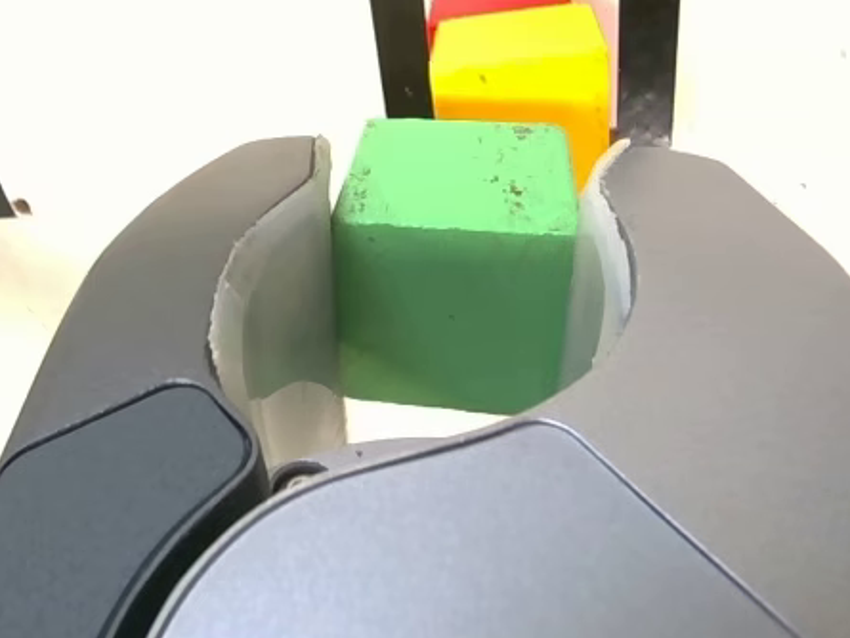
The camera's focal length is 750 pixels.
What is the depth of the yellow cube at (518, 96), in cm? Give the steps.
Physical span: about 3.9 cm
Edge pixels: (434, 96), (608, 96)
Span in pixels = 608 - 434 = 174 px
Depth = focal length * physical span / span in pixels = 750 * 3.9 / 174 = 16.8 cm
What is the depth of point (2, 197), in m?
0.324
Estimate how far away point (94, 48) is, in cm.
27.9
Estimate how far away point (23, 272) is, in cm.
34.4
